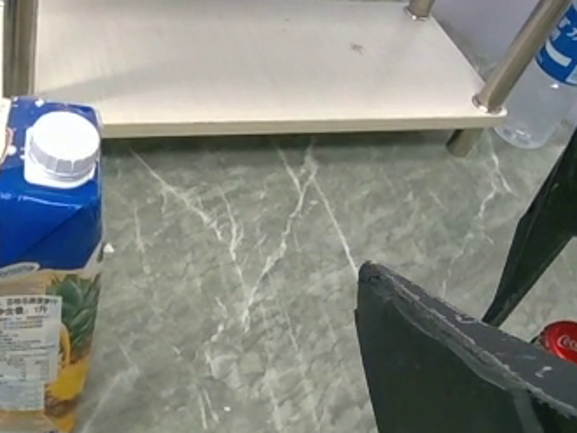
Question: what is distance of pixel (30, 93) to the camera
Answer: 51.0 cm

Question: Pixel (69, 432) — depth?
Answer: 43.5 cm

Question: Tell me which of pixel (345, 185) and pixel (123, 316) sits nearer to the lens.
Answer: pixel (123, 316)

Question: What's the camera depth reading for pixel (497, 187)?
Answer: 74.7 cm

